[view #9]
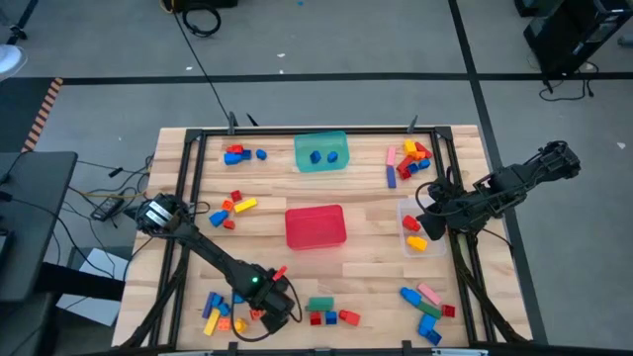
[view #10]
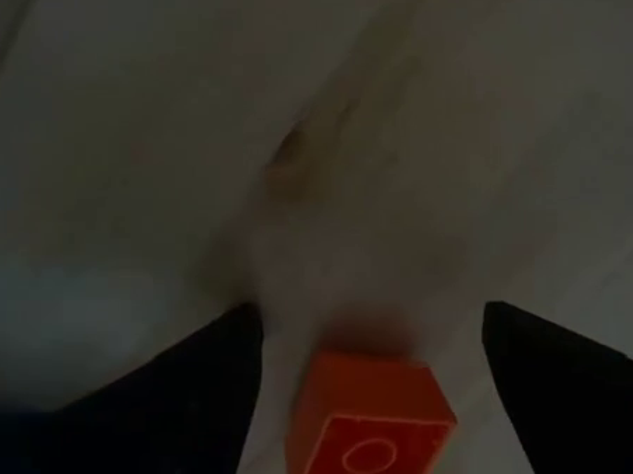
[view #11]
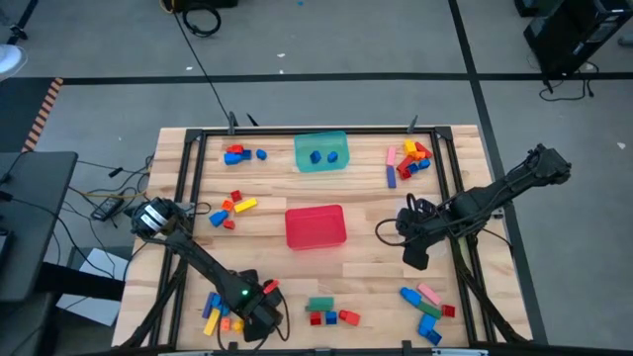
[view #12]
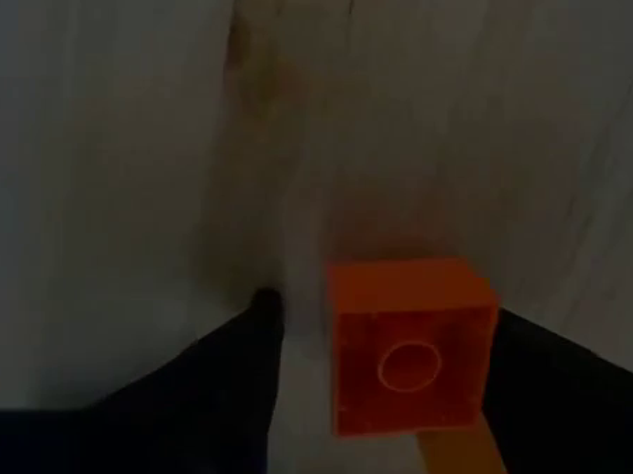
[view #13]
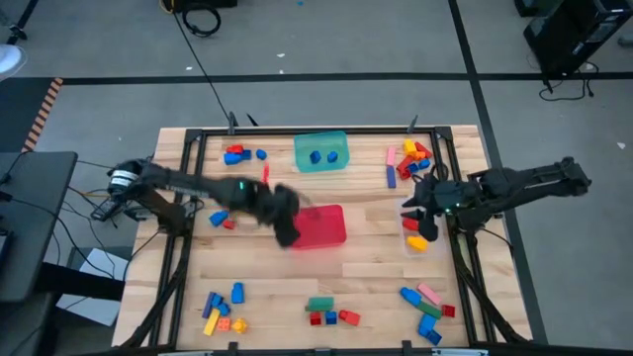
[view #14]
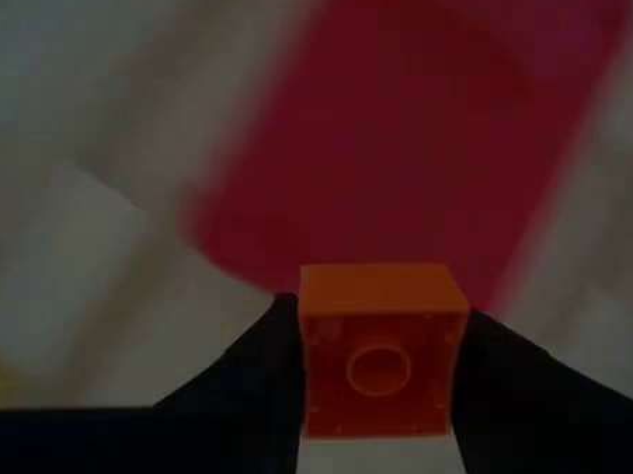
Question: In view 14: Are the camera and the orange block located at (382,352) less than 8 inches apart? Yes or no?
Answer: yes

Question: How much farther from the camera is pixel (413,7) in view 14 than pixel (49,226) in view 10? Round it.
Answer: 6 inches

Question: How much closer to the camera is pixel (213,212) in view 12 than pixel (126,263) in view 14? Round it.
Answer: 5 inches

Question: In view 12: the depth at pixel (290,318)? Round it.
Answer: 4 inches

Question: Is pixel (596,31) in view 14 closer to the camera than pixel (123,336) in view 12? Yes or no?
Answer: no

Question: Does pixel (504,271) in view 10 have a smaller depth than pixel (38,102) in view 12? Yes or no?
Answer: no

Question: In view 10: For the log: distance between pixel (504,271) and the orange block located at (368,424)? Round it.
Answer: 2 inches

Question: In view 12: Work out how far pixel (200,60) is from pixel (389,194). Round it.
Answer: 2 inches

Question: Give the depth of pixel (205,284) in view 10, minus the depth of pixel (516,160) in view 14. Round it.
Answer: -6 inches

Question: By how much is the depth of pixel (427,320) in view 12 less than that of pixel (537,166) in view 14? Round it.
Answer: 7 inches

